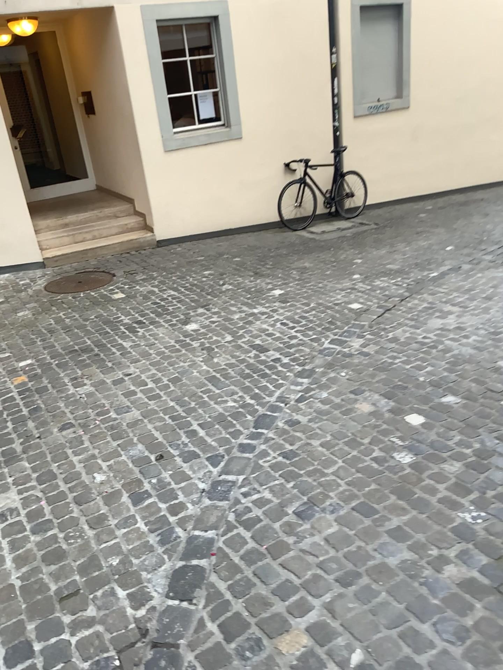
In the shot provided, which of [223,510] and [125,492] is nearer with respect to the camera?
[223,510]

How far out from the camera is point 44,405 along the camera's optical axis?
338cm

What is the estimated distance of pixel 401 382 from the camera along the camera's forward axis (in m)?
3.37

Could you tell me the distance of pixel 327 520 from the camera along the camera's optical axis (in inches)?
88.0

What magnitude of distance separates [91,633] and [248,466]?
1036 millimetres

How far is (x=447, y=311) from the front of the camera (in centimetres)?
446

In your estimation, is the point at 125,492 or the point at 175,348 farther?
the point at 175,348

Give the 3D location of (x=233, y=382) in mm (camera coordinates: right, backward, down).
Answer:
(-108, -3516, 343)

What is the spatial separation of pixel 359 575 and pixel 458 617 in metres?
0.34

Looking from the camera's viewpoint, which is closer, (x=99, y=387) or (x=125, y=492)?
(x=125, y=492)

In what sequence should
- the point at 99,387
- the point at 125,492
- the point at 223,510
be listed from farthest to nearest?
1. the point at 99,387
2. the point at 125,492
3. the point at 223,510

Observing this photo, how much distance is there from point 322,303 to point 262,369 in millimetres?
1351

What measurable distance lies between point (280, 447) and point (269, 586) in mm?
909

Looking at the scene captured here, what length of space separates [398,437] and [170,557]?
1279mm

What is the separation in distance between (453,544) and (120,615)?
1.21 m

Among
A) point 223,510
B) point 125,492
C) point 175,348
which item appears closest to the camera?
point 223,510

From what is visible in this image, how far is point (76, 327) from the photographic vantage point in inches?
181

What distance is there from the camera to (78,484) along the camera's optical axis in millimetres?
2617

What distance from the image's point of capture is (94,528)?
2318 mm

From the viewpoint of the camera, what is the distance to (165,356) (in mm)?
3938

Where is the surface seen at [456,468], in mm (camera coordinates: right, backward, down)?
(919, -2494, 630)

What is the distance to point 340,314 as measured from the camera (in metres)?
4.55

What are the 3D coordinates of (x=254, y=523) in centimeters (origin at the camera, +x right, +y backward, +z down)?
(2, -227, 80)
